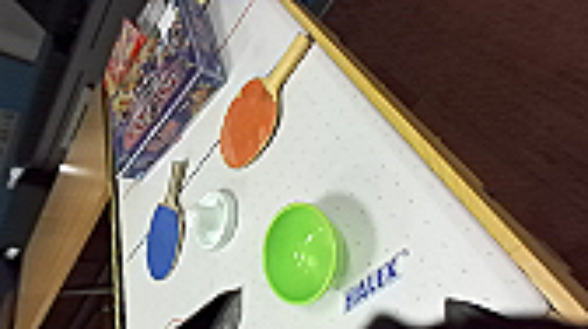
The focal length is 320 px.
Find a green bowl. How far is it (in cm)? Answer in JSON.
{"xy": [302, 253], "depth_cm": 39.6}
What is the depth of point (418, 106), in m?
1.17
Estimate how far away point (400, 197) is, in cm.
33.0
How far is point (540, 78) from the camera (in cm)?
91.2
